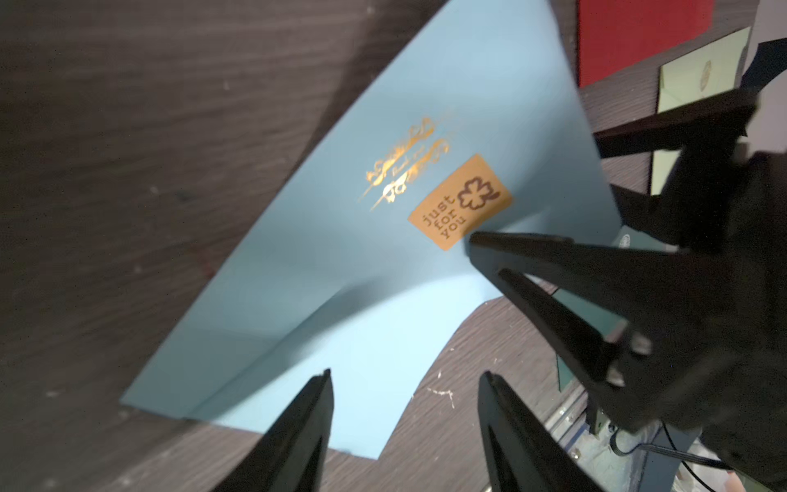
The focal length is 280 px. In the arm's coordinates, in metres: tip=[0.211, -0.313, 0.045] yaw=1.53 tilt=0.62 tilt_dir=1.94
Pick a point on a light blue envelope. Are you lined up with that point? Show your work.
Light blue envelope: at (337, 289)
Where the gripper would land, going straight down: (360, 346)
Offset right in the picture ≈ -0.009 m
Offset up in the picture ≈ 0.028 m
Picture right, in the arm's axes = (cos(yaw), sin(yaw)) = (cos(1.53), sin(1.53)) = (0.041, 0.999)
Picture up, in the arm's axes = (-sin(yaw), cos(yaw)) = (-0.999, 0.041)
Move = offset right * picture right + offset up * picture up = -0.009 * (0.041, 0.999) + 0.028 * (-0.999, 0.041) = (-0.028, -0.008) m
New position = tip + move = (0.211, -0.313) + (-0.028, -0.008) = (0.183, -0.321) m
Length of the move = sqrt((-0.028)^2 + (-0.008)^2) = 0.029 m
Lined up (within 0.02 m)? 0.029 >= 0.02, so no
